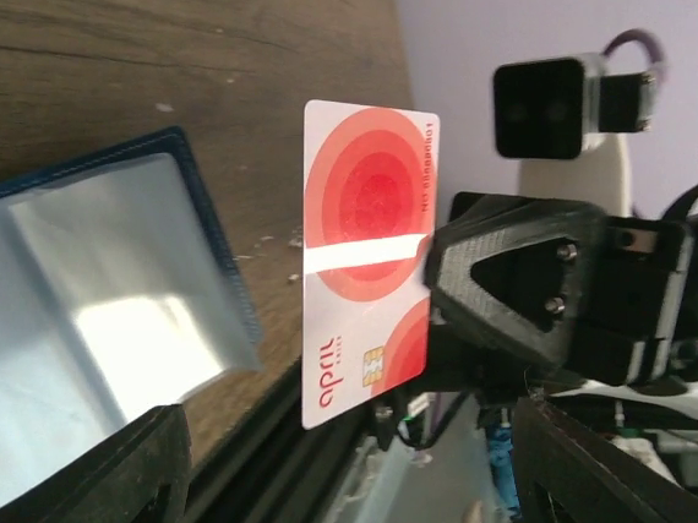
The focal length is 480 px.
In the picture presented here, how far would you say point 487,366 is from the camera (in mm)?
390

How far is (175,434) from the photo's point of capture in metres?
0.088

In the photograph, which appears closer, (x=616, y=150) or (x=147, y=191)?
(x=147, y=191)

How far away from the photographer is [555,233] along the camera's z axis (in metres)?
0.175

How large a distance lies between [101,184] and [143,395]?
0.079m

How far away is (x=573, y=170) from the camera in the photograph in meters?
0.213

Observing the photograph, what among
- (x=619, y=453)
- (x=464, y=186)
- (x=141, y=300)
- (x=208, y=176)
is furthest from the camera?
(x=464, y=186)

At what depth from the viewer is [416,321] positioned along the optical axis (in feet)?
0.513

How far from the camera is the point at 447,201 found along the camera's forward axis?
0.711 meters

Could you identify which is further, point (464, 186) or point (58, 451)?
point (464, 186)

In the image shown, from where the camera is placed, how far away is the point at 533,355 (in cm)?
18.1

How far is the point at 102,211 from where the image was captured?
0.525 feet

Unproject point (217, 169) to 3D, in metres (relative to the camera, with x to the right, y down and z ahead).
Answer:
(-0.069, -0.048, 0.251)

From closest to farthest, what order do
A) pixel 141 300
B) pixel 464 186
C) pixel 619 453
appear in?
1. pixel 619 453
2. pixel 141 300
3. pixel 464 186

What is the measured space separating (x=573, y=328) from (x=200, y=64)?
21.9 centimetres

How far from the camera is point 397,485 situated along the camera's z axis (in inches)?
16.45

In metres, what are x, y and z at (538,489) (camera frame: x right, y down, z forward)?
(0.032, 0.039, 0.082)

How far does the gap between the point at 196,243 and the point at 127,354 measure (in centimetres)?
4.9

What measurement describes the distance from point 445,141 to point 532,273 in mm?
531

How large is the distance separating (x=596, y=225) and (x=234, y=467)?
20.1 cm

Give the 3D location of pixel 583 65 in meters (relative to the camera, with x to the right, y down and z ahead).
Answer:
(0.093, -0.078, 0.188)

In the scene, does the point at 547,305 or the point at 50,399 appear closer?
the point at 50,399

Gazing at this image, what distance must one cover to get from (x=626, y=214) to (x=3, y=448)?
9.35 inches
